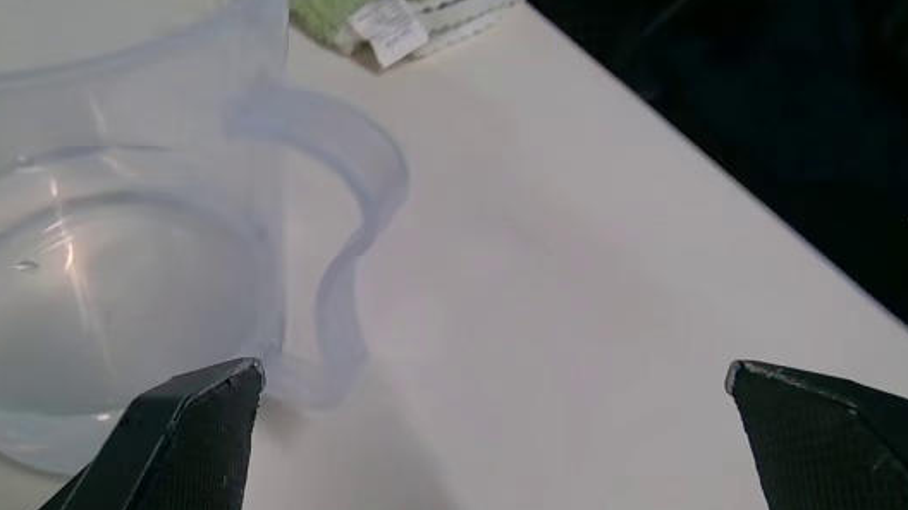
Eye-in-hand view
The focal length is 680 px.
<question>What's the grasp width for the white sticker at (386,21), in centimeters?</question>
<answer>2.4 centimetres</answer>
